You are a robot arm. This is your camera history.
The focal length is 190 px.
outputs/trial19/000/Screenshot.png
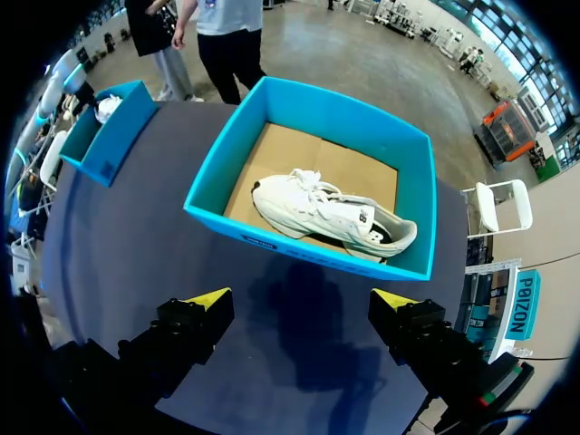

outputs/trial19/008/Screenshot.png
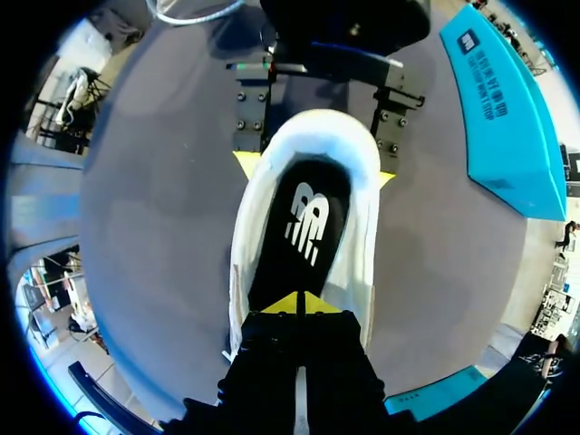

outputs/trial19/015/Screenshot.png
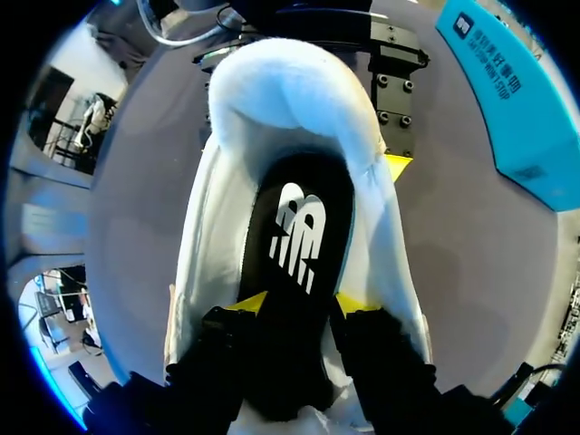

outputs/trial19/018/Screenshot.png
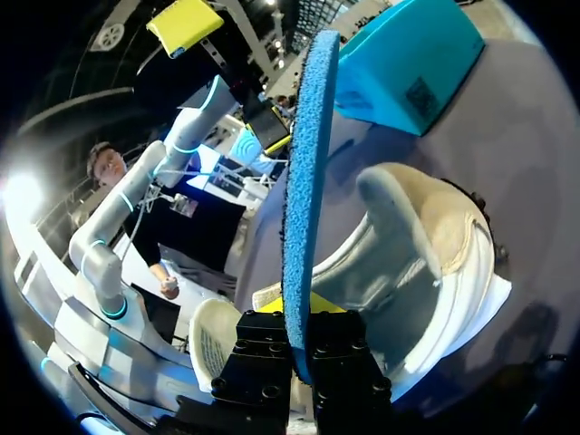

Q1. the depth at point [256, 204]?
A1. 488.8 cm.

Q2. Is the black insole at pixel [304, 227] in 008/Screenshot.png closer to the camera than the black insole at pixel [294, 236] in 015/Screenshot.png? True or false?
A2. False.

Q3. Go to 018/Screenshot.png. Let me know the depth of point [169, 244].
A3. 74.6 cm.

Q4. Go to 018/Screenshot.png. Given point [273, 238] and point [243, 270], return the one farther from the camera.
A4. Point [243, 270].

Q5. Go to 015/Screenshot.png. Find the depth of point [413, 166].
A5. 14.1 cm.

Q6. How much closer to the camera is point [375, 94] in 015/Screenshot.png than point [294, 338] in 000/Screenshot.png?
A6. 24.5 cm.

